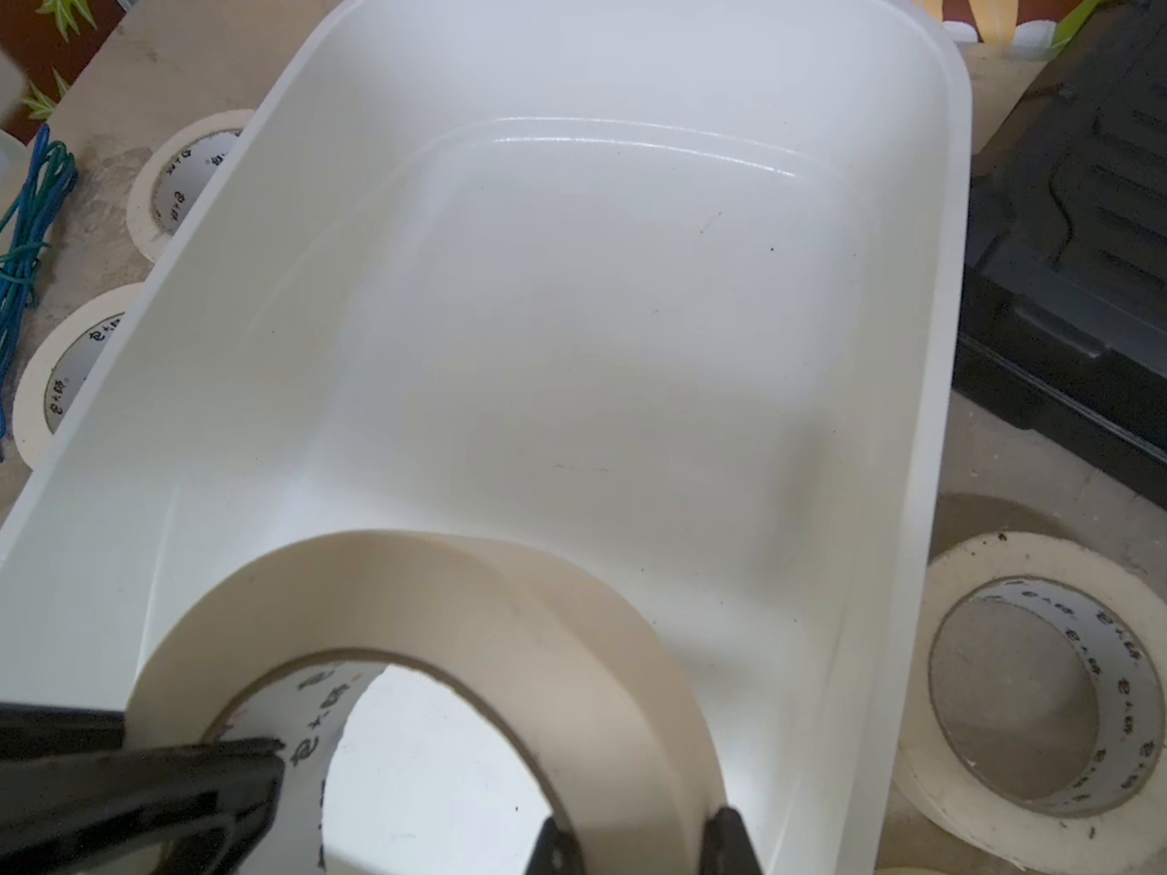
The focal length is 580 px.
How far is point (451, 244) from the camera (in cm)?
35.8
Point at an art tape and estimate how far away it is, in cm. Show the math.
Pixel: (169, 184)
Opposite edges: (132, 238), (217, 114)
Apparent size = √((217 − 132)² + (238 − 114)²) = 150 px
Physical size ≈ 9.5 cm
Depth = focal length × physical size / apparent size = 580 × 9.5 / 150 = 36.7 cm
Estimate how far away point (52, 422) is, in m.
0.314
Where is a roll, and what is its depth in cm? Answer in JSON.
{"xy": [1121, 812], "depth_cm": 20.3}
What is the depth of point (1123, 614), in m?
0.221
